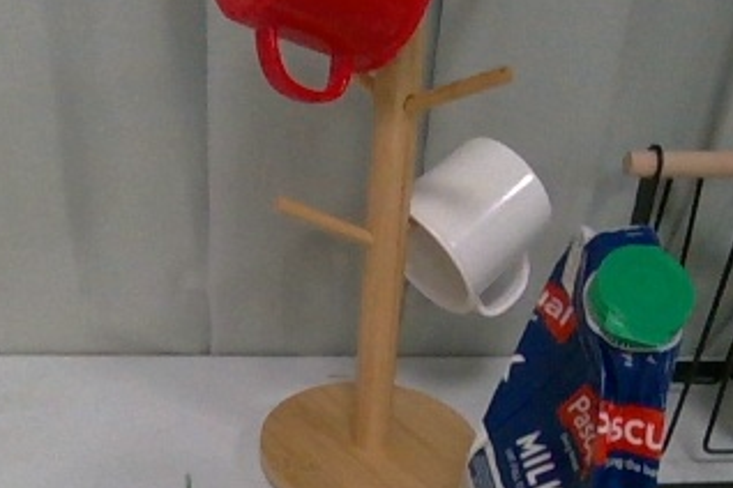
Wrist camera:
(1) What would you say the width of the green cap is? I need it in cm.
Solution: 2.8
(2) Not the pixel distance, the real one: how far is the green cap at pixel (639, 298) from the white mug at pixel (480, 206)? I need it in cm.
Solution: 19.0
(3) what is distance of the green cap to the camera
I need it in cm.
Solution: 26.7
(4) Let me know the depth of the wooden mug tree. I need it in cm.
Solution: 50.9
